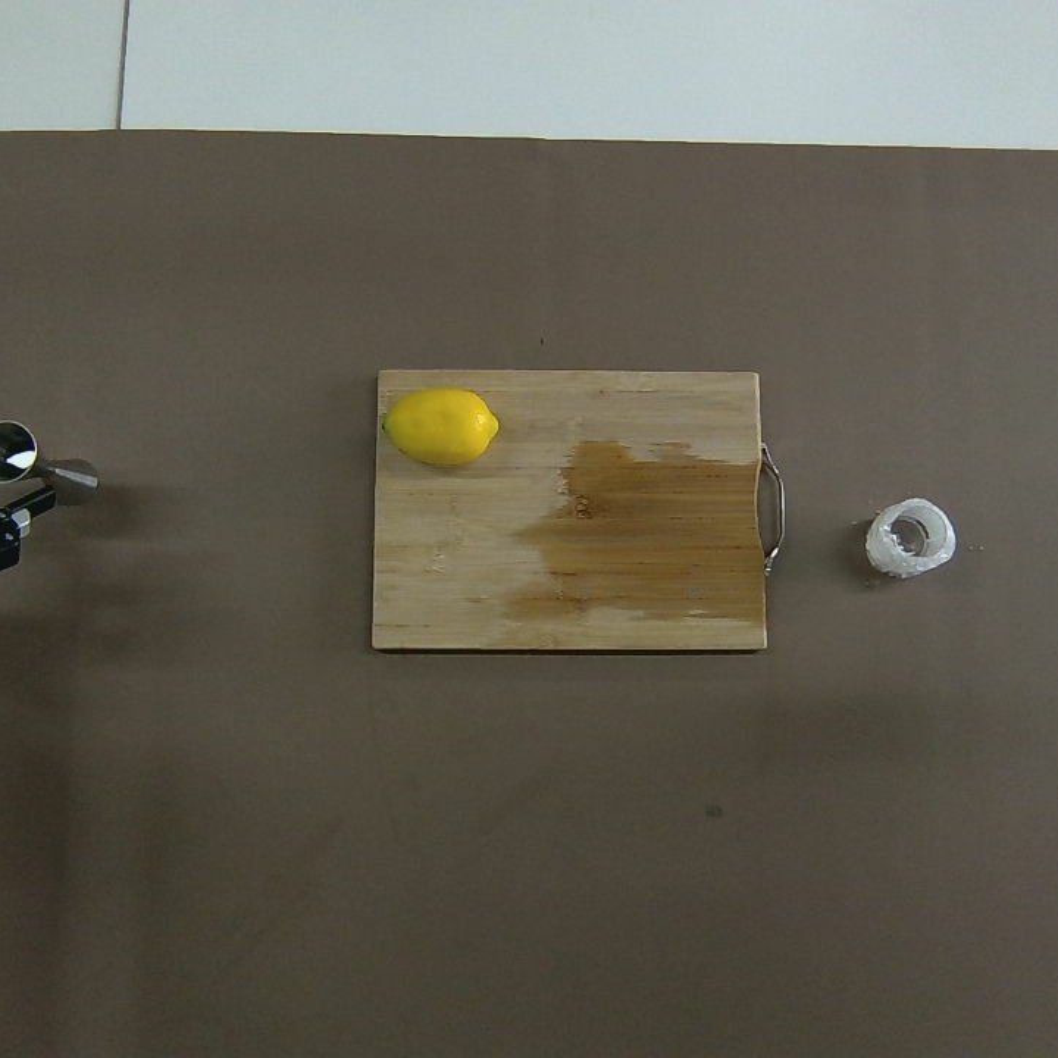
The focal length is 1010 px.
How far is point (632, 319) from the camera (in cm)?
90.8
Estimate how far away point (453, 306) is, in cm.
90.8
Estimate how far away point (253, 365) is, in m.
0.897
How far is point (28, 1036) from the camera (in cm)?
81.1
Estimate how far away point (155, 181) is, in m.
0.925
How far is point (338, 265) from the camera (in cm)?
91.7
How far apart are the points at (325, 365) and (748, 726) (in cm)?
48.7
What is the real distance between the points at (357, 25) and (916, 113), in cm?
53.2
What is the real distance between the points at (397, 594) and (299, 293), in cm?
29.0
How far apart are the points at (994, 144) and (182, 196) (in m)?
0.752
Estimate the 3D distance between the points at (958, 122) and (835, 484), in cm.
36.9
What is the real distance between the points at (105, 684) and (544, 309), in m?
0.501
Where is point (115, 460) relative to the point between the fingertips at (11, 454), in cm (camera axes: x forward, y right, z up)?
11.3, 3.3, 0.3
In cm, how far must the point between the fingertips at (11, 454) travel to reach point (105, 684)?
20.8
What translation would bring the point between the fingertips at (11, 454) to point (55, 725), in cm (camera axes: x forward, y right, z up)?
7.6, -0.3, -22.2
